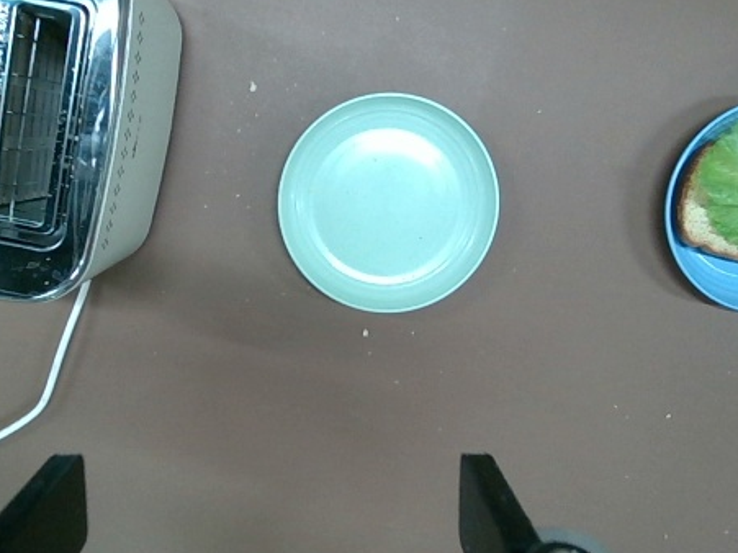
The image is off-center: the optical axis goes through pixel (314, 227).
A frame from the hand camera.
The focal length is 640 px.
(1) What is the position of the toaster relative to the gripper's fingertip point, as x, y, z in m with camera axes x right, y down, z forward?
Solution: (-0.158, -0.077, 0.246)
